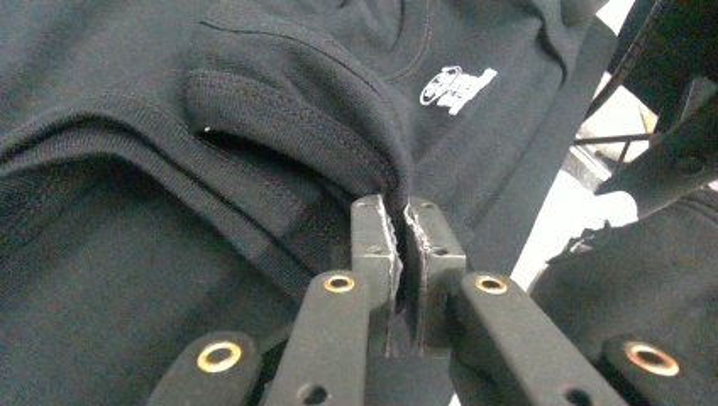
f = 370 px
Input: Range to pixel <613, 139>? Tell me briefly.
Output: Somewhere near 1178 millimetres.
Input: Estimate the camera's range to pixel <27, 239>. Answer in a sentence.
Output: It's about 100 millimetres away.
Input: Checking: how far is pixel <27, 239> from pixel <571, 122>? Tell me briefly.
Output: Best guess: 244 millimetres.
